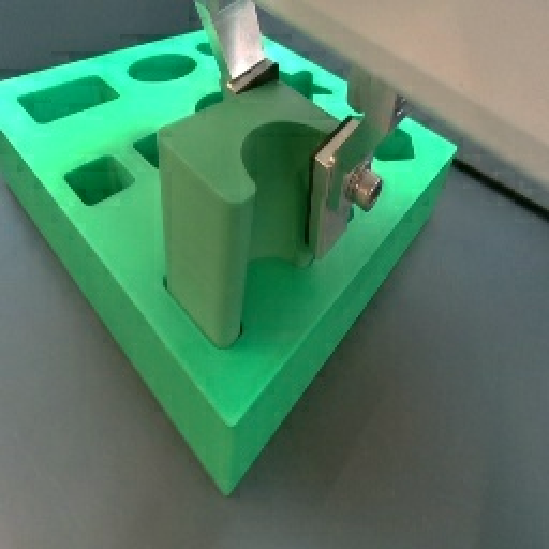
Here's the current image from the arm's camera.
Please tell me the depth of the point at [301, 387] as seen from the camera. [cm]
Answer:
16 cm
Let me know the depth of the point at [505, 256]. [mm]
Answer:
266 mm
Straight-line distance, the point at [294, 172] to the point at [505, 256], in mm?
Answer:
221 mm
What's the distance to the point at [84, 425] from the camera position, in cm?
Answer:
15 cm
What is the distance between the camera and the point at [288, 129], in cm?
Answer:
13 cm
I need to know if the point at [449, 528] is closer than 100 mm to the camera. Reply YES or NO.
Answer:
NO
